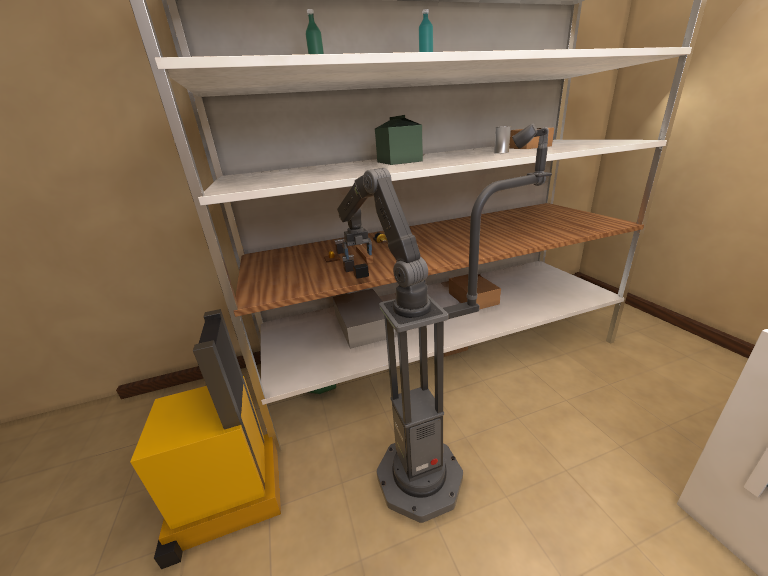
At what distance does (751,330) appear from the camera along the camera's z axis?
2097mm

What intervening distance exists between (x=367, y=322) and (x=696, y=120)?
8.132 ft

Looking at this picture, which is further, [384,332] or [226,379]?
[384,332]

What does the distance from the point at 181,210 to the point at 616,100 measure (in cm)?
322.5

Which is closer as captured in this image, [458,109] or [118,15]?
[118,15]

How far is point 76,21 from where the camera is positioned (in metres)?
1.522

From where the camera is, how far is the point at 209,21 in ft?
5.158

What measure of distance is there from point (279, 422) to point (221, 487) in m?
0.610

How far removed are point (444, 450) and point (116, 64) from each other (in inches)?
97.37

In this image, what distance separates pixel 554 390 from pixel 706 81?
2130mm

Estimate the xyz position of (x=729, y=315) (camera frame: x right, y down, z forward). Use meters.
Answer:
(2.277, 0.181, 2.188)

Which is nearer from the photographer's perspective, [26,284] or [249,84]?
[249,84]

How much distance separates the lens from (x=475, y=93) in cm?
211.4

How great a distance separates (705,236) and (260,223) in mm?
2905

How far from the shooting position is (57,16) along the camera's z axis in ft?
4.911

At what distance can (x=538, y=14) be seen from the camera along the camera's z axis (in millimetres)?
2051

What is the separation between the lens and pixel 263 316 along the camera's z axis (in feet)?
7.323

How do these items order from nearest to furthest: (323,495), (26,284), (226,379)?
(226,379), (323,495), (26,284)

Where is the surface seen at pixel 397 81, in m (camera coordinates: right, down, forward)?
(0.069, -1.062, 1.708)

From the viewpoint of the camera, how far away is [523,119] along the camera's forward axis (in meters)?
2.291

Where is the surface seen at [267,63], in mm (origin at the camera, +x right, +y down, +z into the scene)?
(-381, -734, 1085)

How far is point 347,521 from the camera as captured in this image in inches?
55.31

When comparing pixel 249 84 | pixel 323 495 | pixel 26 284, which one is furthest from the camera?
pixel 26 284
